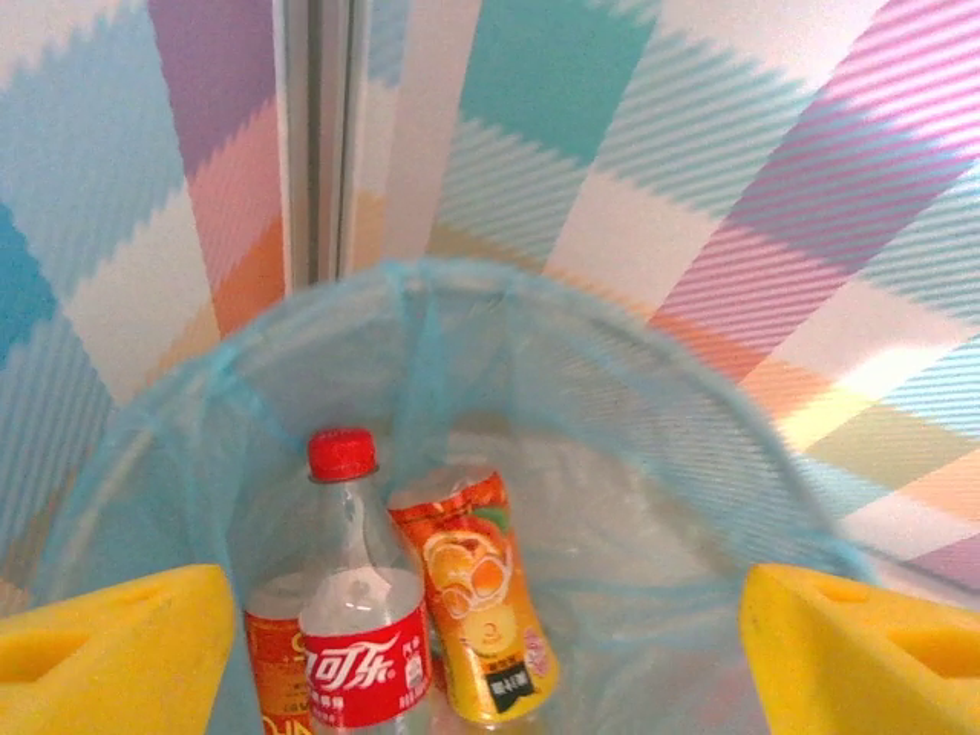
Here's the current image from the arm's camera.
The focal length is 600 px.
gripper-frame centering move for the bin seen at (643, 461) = Right 7 centimetres / down 9 centimetres
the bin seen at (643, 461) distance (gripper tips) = 20 centimetres
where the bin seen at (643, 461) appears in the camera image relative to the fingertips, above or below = Above
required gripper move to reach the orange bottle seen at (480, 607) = Left 0 centimetres / down 17 centimetres / forward 15 centimetres
